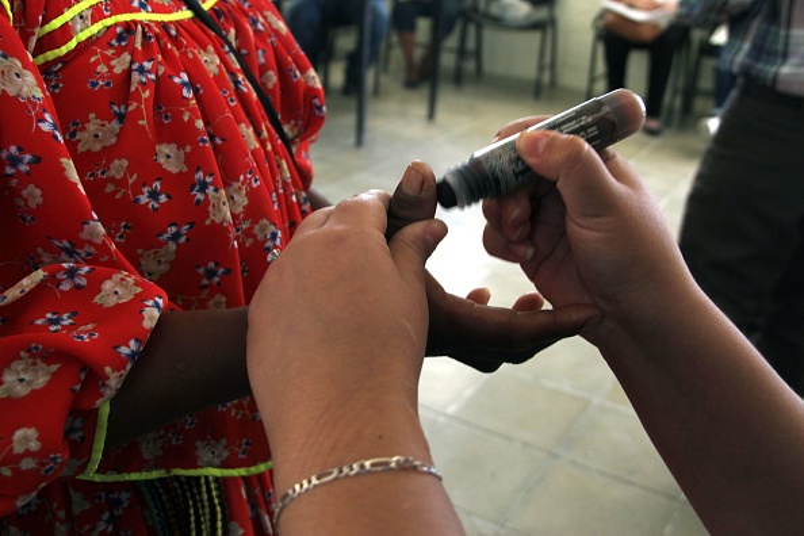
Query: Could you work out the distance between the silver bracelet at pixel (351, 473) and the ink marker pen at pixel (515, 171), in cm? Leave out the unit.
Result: 20.1
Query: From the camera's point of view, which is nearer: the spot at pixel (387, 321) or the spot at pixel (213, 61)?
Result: spot at pixel (387, 321)
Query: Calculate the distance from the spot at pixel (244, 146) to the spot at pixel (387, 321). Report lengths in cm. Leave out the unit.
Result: 18.8
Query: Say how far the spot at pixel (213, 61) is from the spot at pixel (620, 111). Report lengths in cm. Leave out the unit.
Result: 21.2
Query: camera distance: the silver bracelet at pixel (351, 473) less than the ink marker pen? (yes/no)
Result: Yes
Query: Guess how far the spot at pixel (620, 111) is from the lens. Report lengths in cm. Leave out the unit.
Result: 64.4
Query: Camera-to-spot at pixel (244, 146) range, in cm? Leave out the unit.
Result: 68.2
